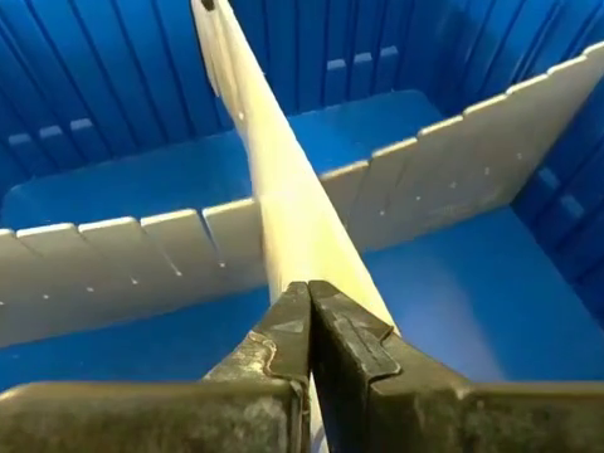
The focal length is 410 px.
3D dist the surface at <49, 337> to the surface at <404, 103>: 357 mm
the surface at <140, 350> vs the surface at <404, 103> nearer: The surface at <140, 350>
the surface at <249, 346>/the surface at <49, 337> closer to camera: The surface at <249, 346>
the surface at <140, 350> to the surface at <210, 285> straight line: 68 mm
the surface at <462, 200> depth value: 296 mm
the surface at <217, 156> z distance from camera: 363 mm
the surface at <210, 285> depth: 264 mm
